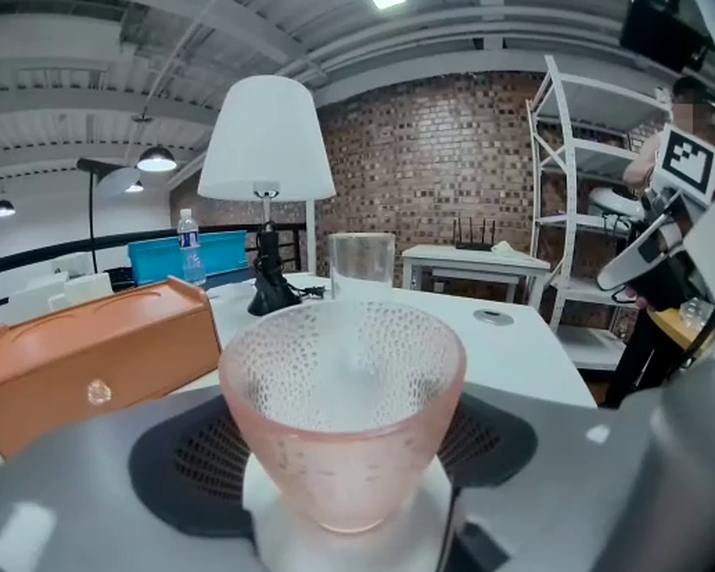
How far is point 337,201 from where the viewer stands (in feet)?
7.186

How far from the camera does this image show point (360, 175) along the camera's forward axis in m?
2.002

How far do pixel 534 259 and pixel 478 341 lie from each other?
3.956 feet

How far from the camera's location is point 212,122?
7.689 feet

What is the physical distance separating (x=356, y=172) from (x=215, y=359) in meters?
2.231

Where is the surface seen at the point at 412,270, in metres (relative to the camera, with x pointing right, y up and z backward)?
(0.331, 0.091, -1.250)

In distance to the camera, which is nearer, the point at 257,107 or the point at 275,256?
the point at 257,107

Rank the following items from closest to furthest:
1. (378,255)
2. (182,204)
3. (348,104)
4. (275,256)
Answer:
1. (378,255)
2. (275,256)
3. (348,104)
4. (182,204)

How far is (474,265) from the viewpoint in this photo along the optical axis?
3.570 feet

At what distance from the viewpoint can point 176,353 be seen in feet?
0.471

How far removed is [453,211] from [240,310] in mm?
1874

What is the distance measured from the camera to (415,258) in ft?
3.969

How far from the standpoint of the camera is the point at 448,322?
308mm

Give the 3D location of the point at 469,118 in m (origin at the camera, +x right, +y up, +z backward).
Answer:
(1.003, 1.446, -1.421)

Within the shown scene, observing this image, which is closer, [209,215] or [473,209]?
[473,209]

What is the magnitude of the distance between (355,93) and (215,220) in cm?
322.2

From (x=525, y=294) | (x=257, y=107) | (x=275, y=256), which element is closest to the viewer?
(x=257, y=107)

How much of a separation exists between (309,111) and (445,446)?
0.388 metres

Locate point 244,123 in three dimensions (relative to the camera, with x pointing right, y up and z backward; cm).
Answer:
(-14.0, 20.7, -20.2)

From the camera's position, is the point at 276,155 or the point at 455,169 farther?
the point at 455,169

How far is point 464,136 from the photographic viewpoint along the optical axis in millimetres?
1486

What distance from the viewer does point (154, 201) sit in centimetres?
357.1

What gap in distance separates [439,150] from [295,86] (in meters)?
1.862
